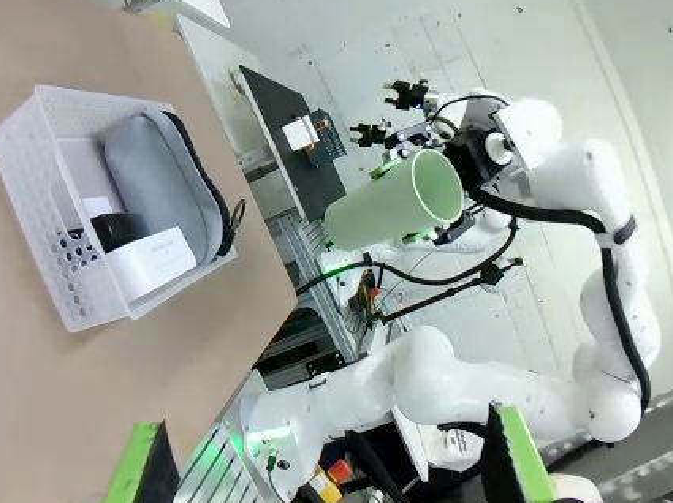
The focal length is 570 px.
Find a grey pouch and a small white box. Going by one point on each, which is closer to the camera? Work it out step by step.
Grey pouch: at (163, 184), depth ≈ 64.0 cm
Small white box: at (152, 260), depth ≈ 52.1 cm
Comparison: 52.1 < 64.0
Closer to the camera: small white box
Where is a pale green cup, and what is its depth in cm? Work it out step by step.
Pixel: (417, 204)
Edges: (384, 175), (401, 236)
Size in the image = √((401 − 384)² + (236 − 175)²) = 63 px
True size ≈ 7.2 cm
Depth = focal length × true size / size in the image = 570 × 7.2 / 63 = 65.1 cm
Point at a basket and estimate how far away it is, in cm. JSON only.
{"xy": [48, 149], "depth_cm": 44.0}
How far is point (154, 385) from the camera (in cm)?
57.1
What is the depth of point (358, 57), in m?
3.313
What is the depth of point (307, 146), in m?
2.335
